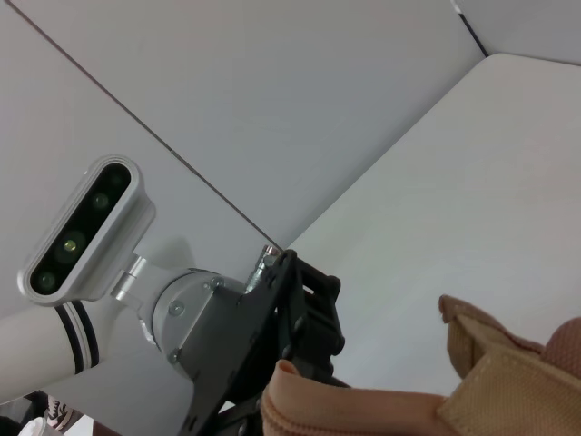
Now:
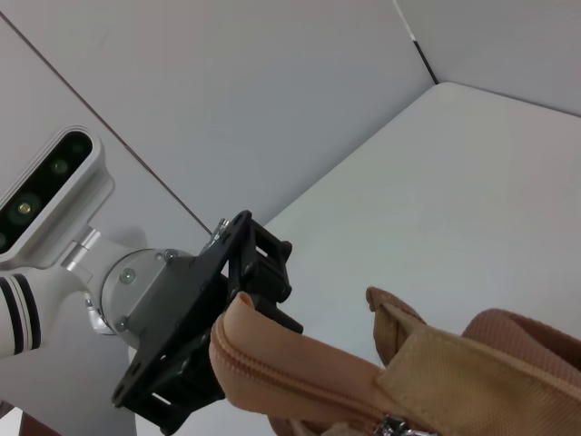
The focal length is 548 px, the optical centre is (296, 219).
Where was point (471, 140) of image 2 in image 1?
[530, 115]
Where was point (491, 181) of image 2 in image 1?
[557, 158]
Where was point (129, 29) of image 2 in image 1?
[163, 34]
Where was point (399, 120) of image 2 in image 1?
[449, 99]
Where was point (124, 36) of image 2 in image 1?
[159, 42]
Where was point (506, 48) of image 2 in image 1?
[562, 13]
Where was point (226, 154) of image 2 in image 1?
[270, 152]
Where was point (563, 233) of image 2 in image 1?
out of view
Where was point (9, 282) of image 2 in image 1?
[66, 308]
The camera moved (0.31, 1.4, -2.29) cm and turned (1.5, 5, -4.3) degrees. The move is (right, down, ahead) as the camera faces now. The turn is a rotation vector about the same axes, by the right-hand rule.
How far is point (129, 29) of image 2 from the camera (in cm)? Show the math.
Same point in image 1: (163, 34)
Lens distortion: small
With the camera's turn undone = (163, 34) rotated by (-1.5, -5, 4.3) degrees = (127, 34)
Disparity in y = 34 − 29 = 5 px, too small to triangulate
Depth ≈ 67.5 cm
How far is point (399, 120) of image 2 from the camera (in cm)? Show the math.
Same point in image 1: (449, 99)
Lens distortion: small
With the camera's turn undone = (449, 99) rotated by (-1.5, -5, 4.3) degrees = (406, 126)
Disparity in x = 406 − 399 = 7 px, too small to triangulate
Depth ≈ 80.2 cm
